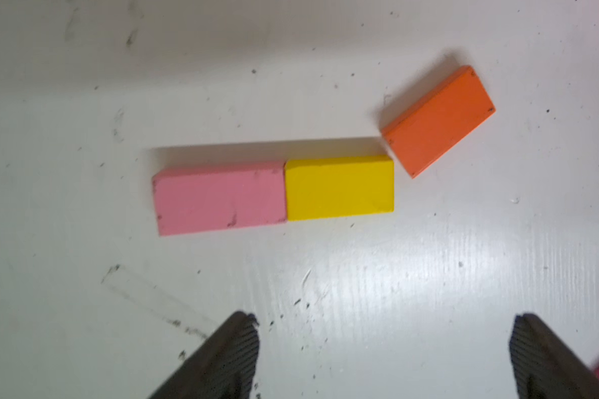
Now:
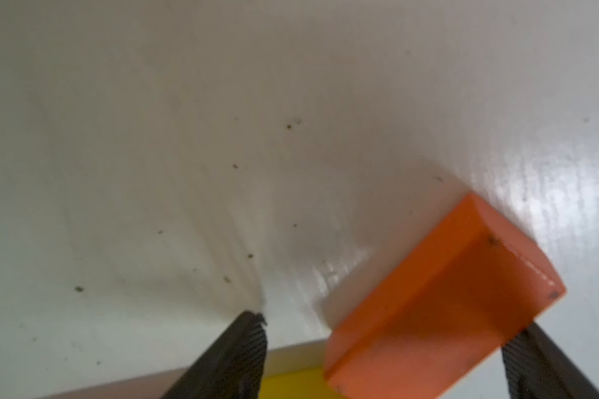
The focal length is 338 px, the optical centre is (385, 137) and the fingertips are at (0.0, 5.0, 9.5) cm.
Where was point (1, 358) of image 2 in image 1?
[176, 108]
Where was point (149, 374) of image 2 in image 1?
[268, 141]
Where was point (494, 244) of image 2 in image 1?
[473, 75]
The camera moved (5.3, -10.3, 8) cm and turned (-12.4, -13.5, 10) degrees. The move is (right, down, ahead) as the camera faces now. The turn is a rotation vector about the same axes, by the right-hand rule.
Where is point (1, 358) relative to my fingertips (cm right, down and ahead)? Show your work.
In image 1: (176, 108)
Lens distortion: small
With the camera's turn undone = (176, 108) rotated by (12.4, 13.5, -10) degrees = (262, 67)
Disparity in y = 67 - 358 = -291 px
Pixels from centre = 67 - 137 = -70 px
Depth = (focal length * move down - pixels from centre * move ahead) / disparity = (338 * (-10.3) - (-70) * 8) / (-291) = (-3481.4 - (-560)) / (-291) = -2921.4 / (-291) = 10.0 cm
Right of the camera ≈ -11.4 cm
Down from the camera ≈ 6.1 cm
Offset = (right, down, depth) - fingertips = (-11.4, 6.1, 10.0) - (0.0, 5.0, 9.5) = (-11.4, 1.1, 0.5) cm
If I closed now, would that point be between the fingertips? no
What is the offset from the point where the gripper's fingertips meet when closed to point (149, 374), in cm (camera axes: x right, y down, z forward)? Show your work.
In image 1: (268, 141)
Lens distortion: small
With the camera's turn undone = (268, 141) rotated by (12.4, 13.5, -10) degrees = (347, 82)
Disparity in y = 82 - 374 = -292 px
Pixels from centre = 82 - 137 = -55 px
Depth = (focal length * move down - pixels from centre * move ahead) / disparity = (338 * (-10.3) - (-55) * 8) / (-292) = (-3481.4 - (-440)) / (-292) = -3041.4 / (-292) = 10.4 cm
Right of the camera ≈ -7.3 cm
Down from the camera ≈ 6.8 cm
Offset = (right, down, depth) - fingertips = (-7.3, 6.8, 10.4) - (0.0, 5.0, 9.5) = (-7.3, 1.8, 0.9) cm
If I closed now, would that point be between the fingertips? no
